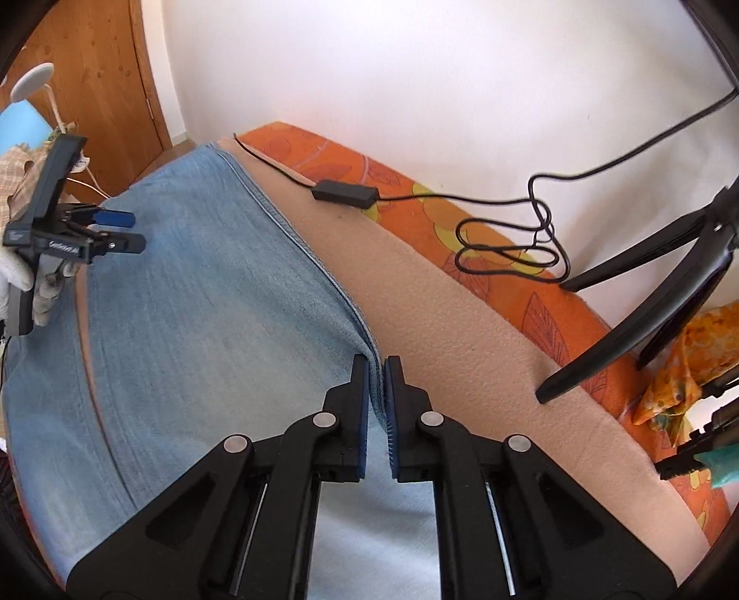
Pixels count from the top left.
Question: Can you estimate how far point (523, 237) is from the beige blanket at pixel (466, 342)?
Answer: The segment joining the beige blanket at pixel (466, 342) and point (523, 237) has a length of 12.4 cm.

Question: depth from camera for the beige blanket at pixel (466, 342)
Answer: The beige blanket at pixel (466, 342) appears at a camera distance of 18.2 cm.

Question: Depth-wise, point (523, 237) or point (213, 451): which comes first?
Answer: Depth-wise, of point (523, 237) and point (213, 451), the nearer is point (213, 451).

Question: Need depth of point (309, 359) from the camera.
Answer: Point (309, 359) lies at roughly 16.9 cm from the camera.

